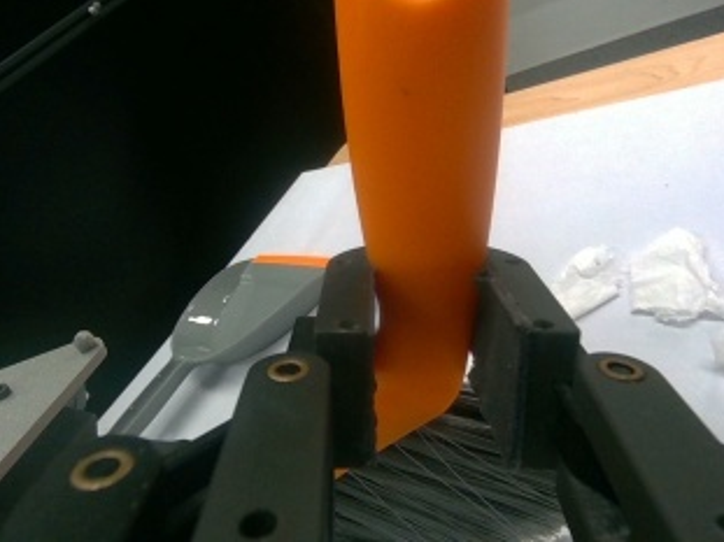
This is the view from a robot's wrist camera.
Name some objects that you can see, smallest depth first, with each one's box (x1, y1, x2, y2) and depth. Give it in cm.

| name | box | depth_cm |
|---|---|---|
| crumpled white tissue | [552, 244, 622, 319] | 28.0 |
| gray spatula | [109, 256, 326, 435] | 52.1 |

